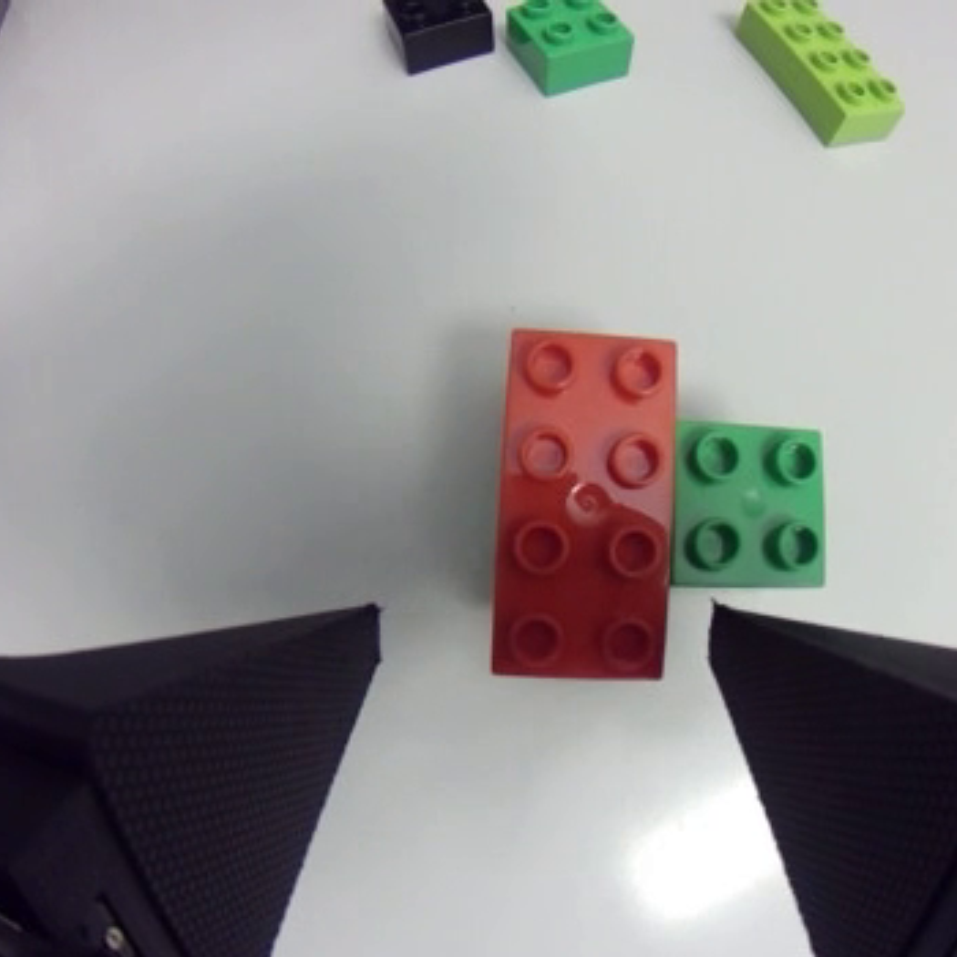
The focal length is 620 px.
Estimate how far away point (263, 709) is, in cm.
7.0
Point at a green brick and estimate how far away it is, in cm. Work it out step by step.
Location: (756, 504)
Edge pixels: (747, 425), (747, 586)
Size in pixels = 586 - 425 = 161 px
Real size ≈ 3.1 cm
Depth = focal length * real size / size in pixels = 620 * 3.1 / 161 = 11.9 cm
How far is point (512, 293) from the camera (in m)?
0.16
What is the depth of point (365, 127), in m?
0.17
